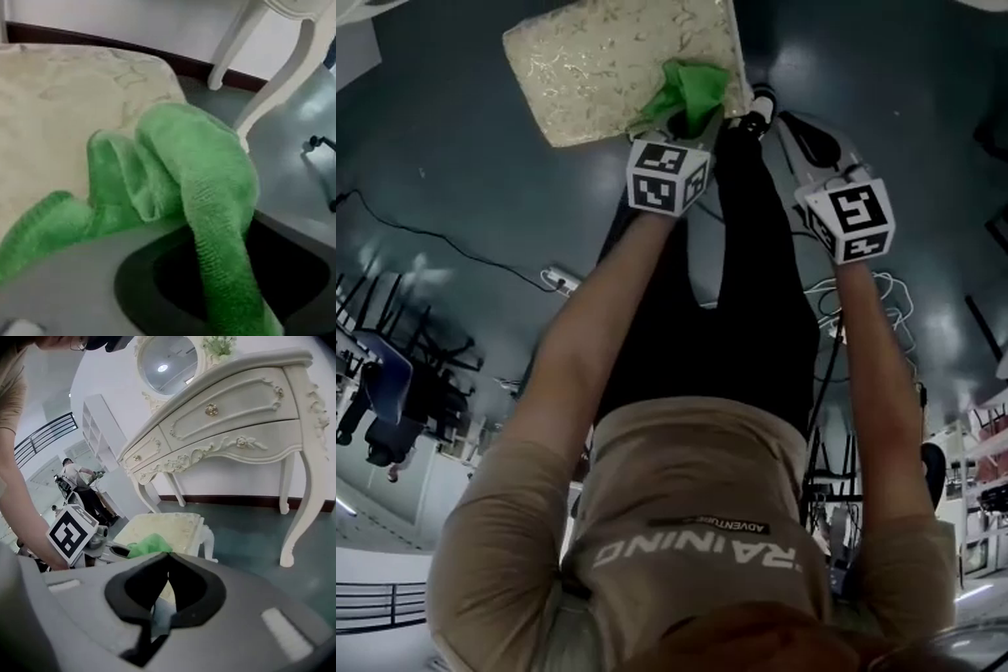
- So which is further, the spot at (x=325, y=26) or the spot at (x=227, y=112)?
- The farther one is the spot at (x=227, y=112).
- Please report the distance between the lens and the spot at (x=272, y=74). Roughly is fine.
- Its depth is about 0.87 m.
- For this image, determine the depth of the spot at (x=333, y=179). Roughly is fine.
- About 0.82 m.
- Let me check the distance from the spot at (x=272, y=74) to the spot at (x=333, y=179). Roughly is fine.
- It comes to 0.71 m.
- How far into the scene is the spot at (x=205, y=4), counting from the camera? Roughly is fine.
- The camera is 0.57 m from the spot at (x=205, y=4).
- Of the spot at (x=293, y=97) and the spot at (x=223, y=156), which lies nearer to the camera?
- The spot at (x=223, y=156) is in front.
